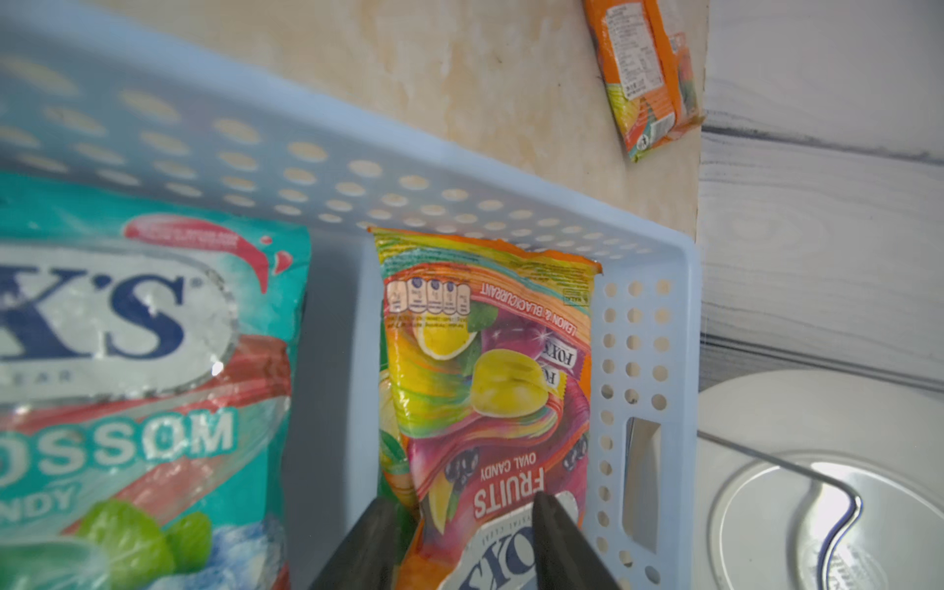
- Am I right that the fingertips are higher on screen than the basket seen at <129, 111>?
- no
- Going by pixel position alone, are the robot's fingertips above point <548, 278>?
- no
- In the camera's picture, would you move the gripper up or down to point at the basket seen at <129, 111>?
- up
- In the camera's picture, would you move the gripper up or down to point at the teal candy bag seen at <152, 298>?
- up
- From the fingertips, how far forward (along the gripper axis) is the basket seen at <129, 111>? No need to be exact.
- 10 mm
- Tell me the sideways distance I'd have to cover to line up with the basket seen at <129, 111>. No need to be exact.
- left 65 mm
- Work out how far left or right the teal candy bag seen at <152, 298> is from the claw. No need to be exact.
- left 69 mm
